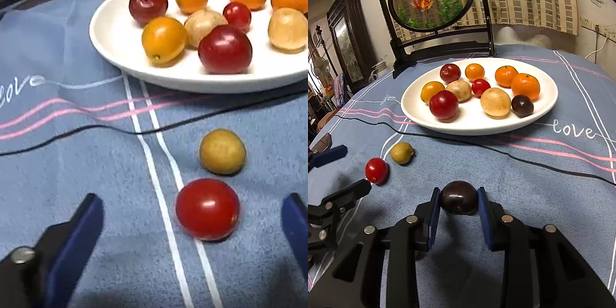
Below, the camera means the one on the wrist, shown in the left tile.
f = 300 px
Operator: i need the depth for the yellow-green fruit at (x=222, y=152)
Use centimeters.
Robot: 16.2
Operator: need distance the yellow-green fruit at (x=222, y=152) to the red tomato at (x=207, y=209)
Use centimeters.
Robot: 3.9
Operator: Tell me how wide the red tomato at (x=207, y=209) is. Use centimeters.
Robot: 3.1
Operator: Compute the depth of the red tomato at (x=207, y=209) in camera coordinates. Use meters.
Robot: 0.133
